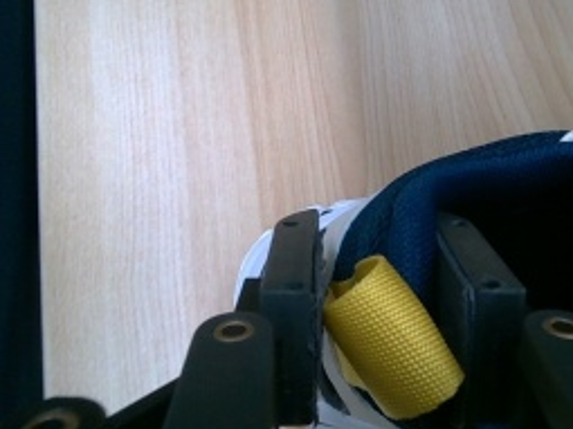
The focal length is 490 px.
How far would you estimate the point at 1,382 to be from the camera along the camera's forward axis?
0.245 metres

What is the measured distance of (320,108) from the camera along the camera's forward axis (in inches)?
8.10

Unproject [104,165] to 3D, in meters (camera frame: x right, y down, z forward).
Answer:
(-0.071, -0.019, 0.200)

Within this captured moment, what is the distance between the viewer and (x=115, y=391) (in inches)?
7.09

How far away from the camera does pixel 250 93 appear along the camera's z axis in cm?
20.7

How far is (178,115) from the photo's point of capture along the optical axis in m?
0.205

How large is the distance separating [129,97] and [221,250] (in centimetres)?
7.4

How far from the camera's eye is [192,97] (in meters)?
0.206

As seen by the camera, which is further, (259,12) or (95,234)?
(259,12)

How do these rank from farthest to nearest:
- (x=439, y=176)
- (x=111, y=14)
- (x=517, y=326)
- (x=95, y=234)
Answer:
1. (x=111, y=14)
2. (x=95, y=234)
3. (x=439, y=176)
4. (x=517, y=326)

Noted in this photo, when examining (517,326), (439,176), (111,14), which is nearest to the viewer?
(517,326)

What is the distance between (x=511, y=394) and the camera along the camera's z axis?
73mm

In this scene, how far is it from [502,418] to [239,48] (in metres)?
0.180

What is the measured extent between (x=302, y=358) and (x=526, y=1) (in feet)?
0.713

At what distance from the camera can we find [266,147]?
0.202 m

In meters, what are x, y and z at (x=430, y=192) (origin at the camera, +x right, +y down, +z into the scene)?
(0.029, -0.004, 0.095)

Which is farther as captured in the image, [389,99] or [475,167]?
[389,99]

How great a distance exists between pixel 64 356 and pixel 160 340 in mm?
34

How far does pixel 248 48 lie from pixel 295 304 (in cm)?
16.1

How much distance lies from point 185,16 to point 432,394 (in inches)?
7.54

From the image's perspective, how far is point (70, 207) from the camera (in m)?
0.195

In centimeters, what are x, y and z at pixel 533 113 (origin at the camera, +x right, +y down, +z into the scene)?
(10.9, -4.5, 20.6)

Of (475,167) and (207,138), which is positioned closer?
(475,167)
